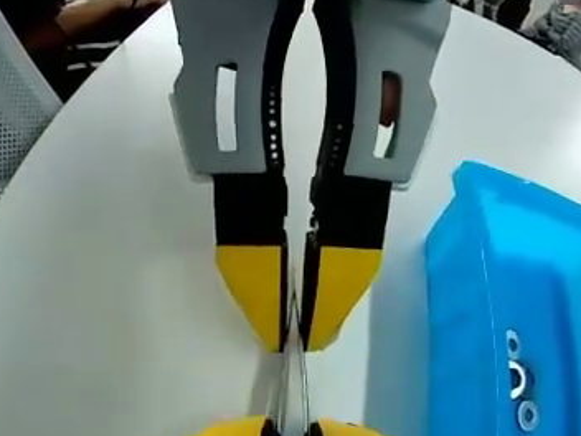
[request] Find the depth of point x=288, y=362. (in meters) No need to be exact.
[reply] Approximately 0.13 meters.
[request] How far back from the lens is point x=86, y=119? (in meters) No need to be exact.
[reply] About 0.20 meters from the camera.
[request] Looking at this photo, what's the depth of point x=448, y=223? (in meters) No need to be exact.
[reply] That's 0.14 meters.
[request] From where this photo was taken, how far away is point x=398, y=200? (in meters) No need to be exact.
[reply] Somewhere near 0.19 meters.
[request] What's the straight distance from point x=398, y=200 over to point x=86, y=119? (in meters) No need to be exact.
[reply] Looks like 0.21 meters.
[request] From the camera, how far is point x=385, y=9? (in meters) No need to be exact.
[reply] 0.09 meters, roughly.
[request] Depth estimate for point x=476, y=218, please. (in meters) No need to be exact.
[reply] I'd say 0.12 meters.
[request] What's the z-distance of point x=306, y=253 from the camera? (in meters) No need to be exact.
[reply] It's about 0.12 meters away.
